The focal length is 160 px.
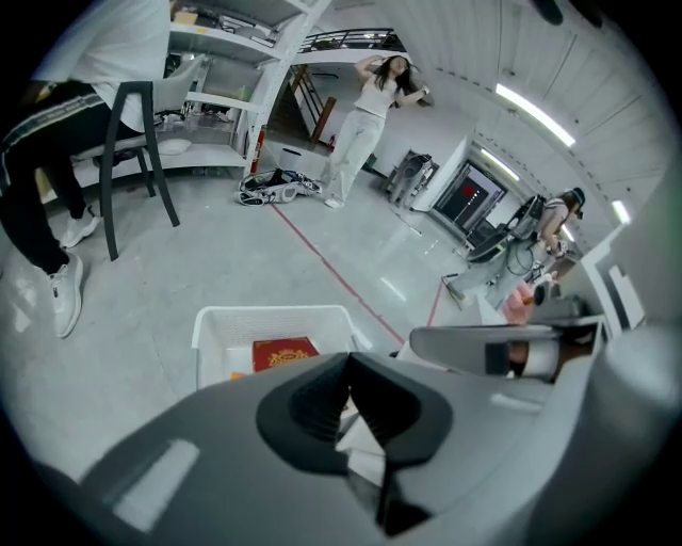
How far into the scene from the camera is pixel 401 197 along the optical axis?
3227 mm

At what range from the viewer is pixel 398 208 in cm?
304.1

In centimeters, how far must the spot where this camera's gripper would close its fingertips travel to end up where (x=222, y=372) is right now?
45.5

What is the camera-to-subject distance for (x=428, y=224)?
11.748ft

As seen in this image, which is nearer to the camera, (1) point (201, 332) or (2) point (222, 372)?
(1) point (201, 332)

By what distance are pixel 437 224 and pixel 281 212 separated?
15.924ft

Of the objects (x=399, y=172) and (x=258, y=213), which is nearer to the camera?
(x=258, y=213)

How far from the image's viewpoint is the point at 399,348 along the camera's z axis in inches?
26.86

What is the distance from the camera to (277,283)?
630 mm

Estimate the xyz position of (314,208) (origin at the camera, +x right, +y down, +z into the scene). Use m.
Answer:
(-0.265, -0.528, 1.272)

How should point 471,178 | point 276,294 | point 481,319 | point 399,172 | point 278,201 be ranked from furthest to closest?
point 471,178
point 399,172
point 278,201
point 276,294
point 481,319

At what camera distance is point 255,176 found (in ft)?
3.337

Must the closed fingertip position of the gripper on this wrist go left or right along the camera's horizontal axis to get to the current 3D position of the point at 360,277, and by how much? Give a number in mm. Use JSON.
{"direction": "right", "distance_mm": 72}

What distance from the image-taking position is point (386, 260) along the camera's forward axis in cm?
119.8

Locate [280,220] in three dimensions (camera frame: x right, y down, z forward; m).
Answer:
(-0.415, -0.326, 0.943)

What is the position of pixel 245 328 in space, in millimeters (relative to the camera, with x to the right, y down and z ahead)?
(-249, 141, 346)

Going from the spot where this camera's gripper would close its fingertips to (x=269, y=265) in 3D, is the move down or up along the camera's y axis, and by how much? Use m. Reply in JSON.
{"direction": "up", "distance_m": 0.084}

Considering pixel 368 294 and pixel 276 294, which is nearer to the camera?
pixel 276 294

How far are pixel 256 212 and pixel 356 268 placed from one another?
70.9 centimetres

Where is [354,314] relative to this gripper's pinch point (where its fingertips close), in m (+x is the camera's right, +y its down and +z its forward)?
(0.026, 0.136, 0.596)

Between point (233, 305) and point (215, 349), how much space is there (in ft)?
0.681

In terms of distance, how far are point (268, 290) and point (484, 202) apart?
25.073 ft

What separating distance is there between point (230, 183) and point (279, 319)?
4.046ft

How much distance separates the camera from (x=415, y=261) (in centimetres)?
147.7

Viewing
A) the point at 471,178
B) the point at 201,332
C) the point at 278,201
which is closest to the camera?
the point at 201,332

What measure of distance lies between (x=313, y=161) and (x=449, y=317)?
2.412 meters

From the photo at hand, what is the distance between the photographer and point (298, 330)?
1.432 ft
